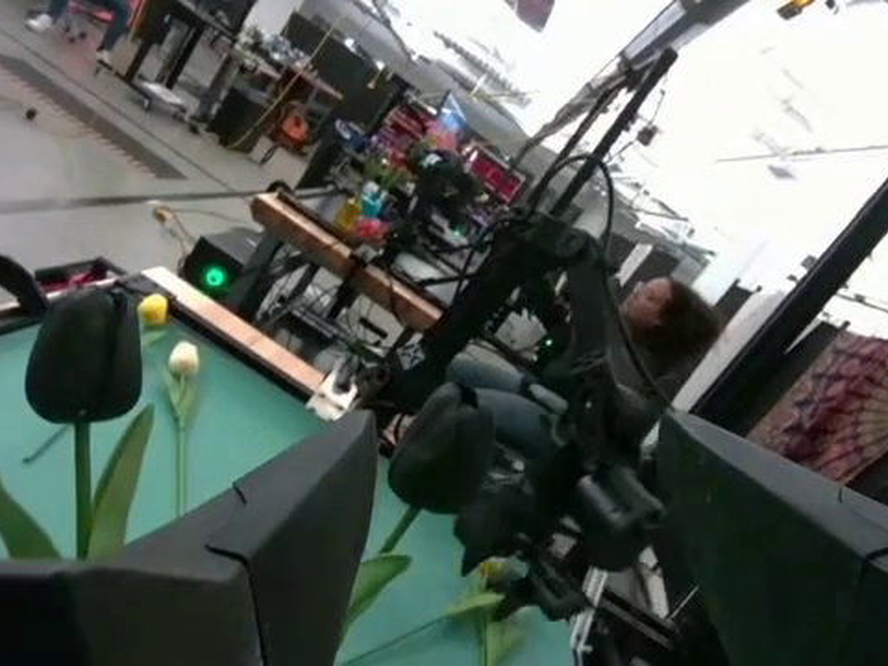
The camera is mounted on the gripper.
As viewed by the camera, the gripper fingers sit, relative to the black tulip bud at (86,354), on the right.
the on-screen vertical direction for getting the broad leaf at (123,470) to the black tulip bud at (86,354) is up
To avoid the broad leaf at (123,470), the gripper should sidestep right.
